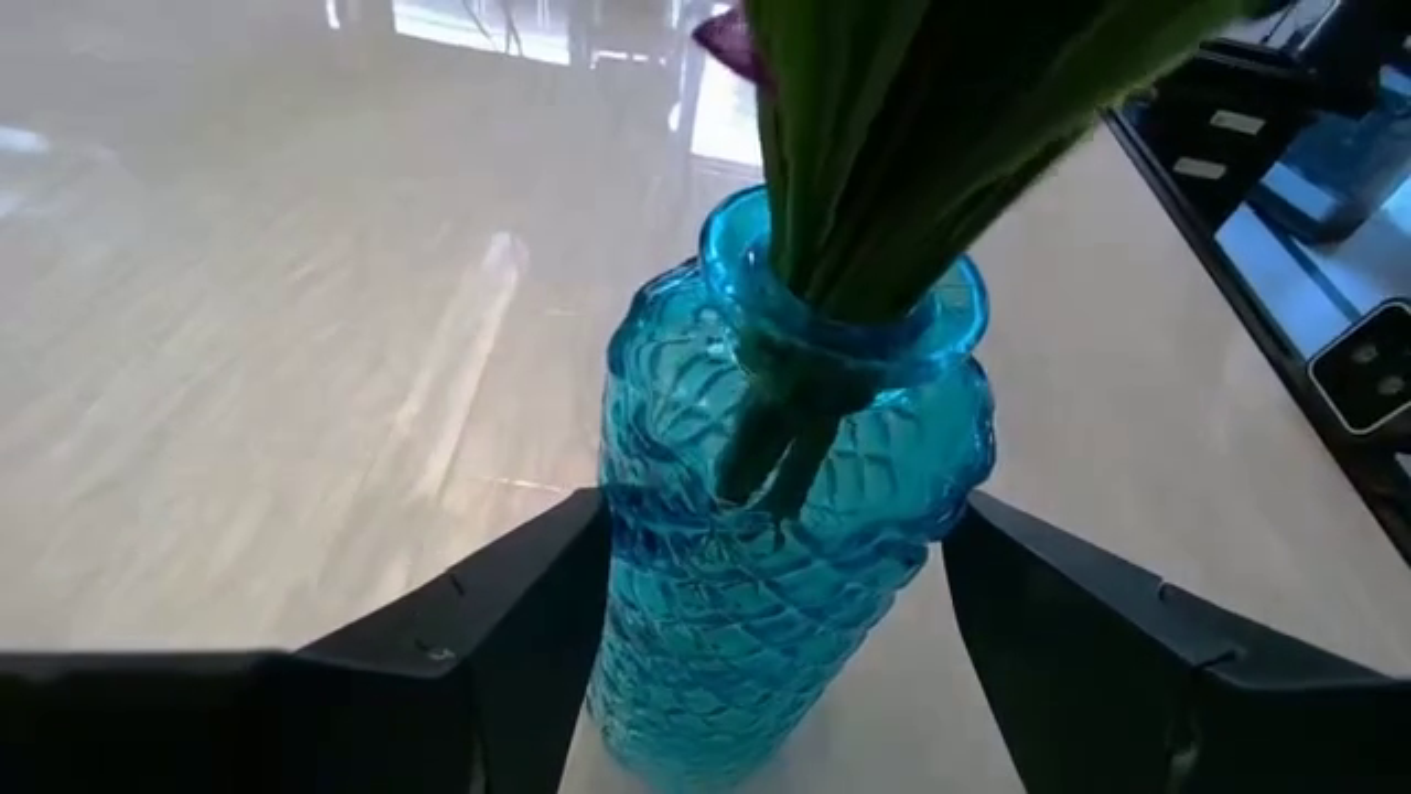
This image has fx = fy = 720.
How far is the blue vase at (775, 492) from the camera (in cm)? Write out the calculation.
Real span: about 5.0 cm
Edge pixels: (603, 484), (965, 501)
Span in pixels = sqrt((965 - 603)^2 + (501 - 484)^2) = 362 px
Depth = focal length * real span / span in pixels = 720 * 5.0 / 362 = 9.9 cm
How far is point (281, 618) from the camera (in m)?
0.181
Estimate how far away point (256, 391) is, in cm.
23.0
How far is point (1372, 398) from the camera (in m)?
0.287
